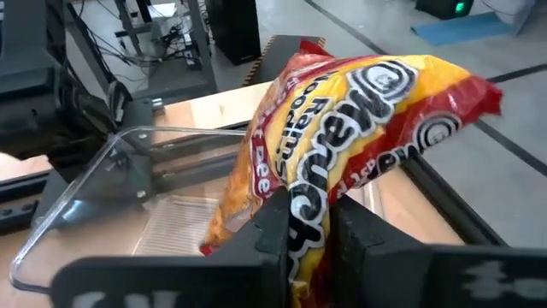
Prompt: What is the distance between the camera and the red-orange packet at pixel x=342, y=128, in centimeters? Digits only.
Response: 9

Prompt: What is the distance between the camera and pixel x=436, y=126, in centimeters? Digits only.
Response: 9

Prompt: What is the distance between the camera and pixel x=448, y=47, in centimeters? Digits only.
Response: 213

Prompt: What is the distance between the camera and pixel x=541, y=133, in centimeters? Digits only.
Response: 147

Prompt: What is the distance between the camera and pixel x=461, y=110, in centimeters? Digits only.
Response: 9

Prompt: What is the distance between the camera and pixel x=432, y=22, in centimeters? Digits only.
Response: 241

